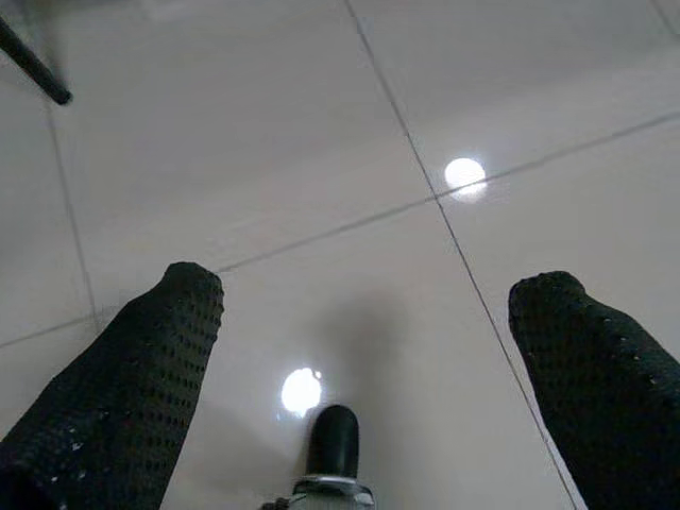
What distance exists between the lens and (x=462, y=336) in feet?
2.044

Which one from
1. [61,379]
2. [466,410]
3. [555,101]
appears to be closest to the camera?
[61,379]

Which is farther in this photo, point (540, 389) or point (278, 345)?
point (278, 345)

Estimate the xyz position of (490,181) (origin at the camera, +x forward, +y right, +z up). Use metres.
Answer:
(0.689, 0.244, 0.113)

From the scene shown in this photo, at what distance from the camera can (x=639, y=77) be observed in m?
0.814

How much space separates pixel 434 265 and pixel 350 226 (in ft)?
0.463

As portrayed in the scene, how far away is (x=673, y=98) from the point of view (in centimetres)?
80.4

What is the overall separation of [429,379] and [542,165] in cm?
40.5

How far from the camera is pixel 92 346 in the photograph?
0.219 ft

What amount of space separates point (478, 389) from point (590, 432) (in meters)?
0.584

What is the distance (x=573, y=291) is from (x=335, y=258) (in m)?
0.566

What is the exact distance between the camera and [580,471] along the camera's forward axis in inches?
2.91

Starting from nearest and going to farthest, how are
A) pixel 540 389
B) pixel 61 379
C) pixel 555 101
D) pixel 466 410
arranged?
pixel 61 379 < pixel 540 389 < pixel 466 410 < pixel 555 101

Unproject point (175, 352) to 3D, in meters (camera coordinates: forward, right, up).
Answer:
(0.075, -0.029, -0.018)

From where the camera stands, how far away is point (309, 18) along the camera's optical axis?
2.542 feet

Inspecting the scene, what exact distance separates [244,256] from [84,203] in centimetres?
26.7

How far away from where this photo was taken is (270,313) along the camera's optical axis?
626mm

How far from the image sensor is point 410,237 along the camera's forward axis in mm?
659

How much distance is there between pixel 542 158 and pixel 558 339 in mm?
728

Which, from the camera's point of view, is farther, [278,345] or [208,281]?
[278,345]

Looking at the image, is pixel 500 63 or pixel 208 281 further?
pixel 500 63

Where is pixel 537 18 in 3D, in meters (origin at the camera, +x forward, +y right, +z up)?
(0.831, 0.389, 0.457)

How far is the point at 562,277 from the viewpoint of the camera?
0.304 ft
